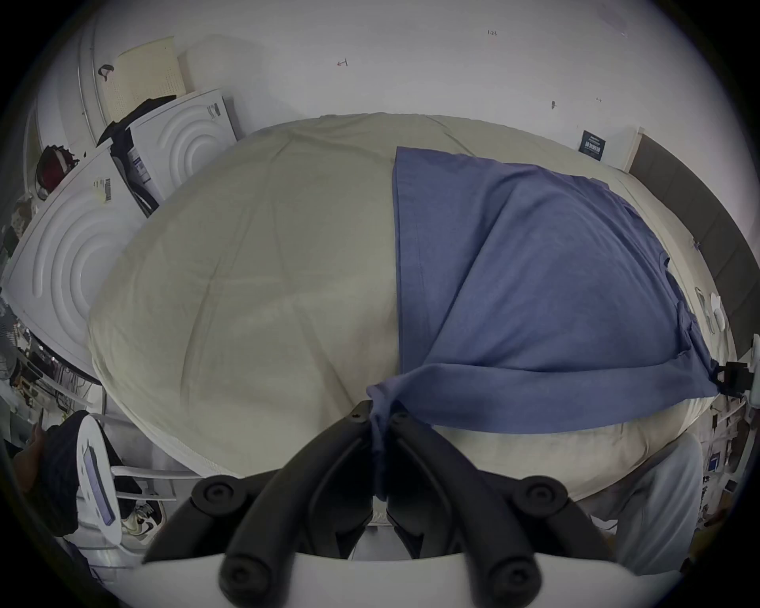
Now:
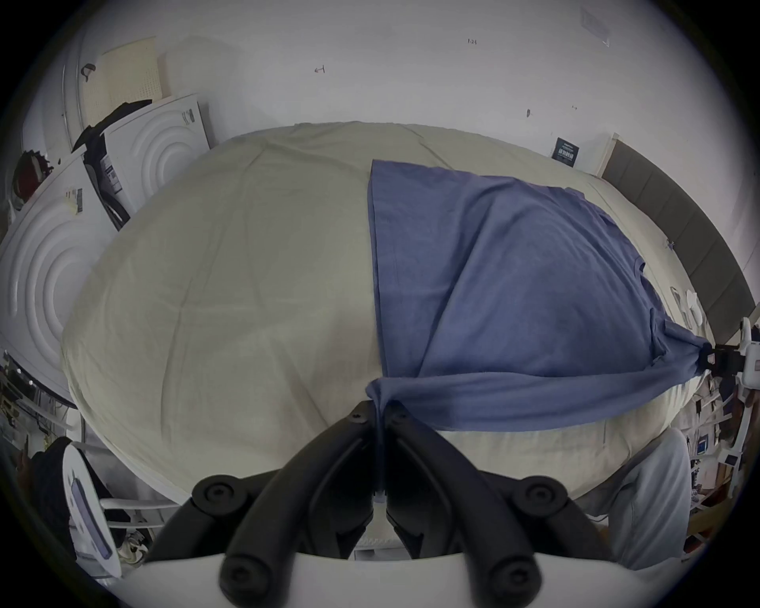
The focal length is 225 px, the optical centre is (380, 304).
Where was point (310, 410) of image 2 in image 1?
[328, 373]
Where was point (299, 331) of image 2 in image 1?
[322, 300]
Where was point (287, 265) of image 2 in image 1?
[314, 241]
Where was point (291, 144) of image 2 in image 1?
[318, 134]
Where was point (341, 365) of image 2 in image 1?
[361, 331]
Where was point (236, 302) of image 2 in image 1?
[264, 274]
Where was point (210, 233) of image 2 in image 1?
[240, 215]
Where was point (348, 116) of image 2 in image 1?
[373, 108]
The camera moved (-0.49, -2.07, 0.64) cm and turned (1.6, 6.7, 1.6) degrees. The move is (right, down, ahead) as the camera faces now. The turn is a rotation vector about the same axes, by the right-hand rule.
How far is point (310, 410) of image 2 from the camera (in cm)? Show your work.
Match in image 1: (328, 373)
Lens distortion: too large to triangulate
Depth ~ 15.1 cm
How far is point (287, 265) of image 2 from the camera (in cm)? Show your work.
Match in image 1: (314, 241)
Lens distortion: small
Corrected for the turn = (314, 241) rotated by (-1.6, -6.7, -1.6) degrees = (283, 247)
Disparity in y = 247 - 265 = -18 px
Pixels from centre = 247 - 304 = -57 px
Depth = (focal length * move down - pixels from centre * move ahead) / disparity = (225 * (-2.07) - (-57) * 0.64) / (-18) = (-465.75 - (-36.48)) / (-18) = -429.27 / (-18) = 23.8 cm
